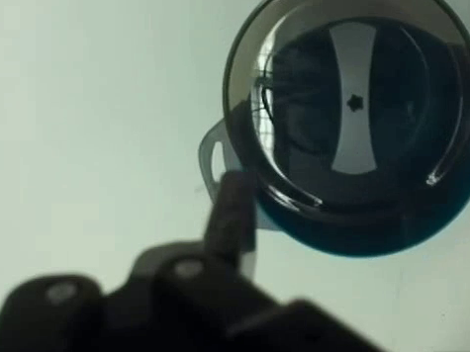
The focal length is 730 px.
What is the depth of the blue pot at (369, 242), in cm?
32.8
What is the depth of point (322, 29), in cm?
30.5
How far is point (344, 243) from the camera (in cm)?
32.8
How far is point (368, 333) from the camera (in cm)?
44.8
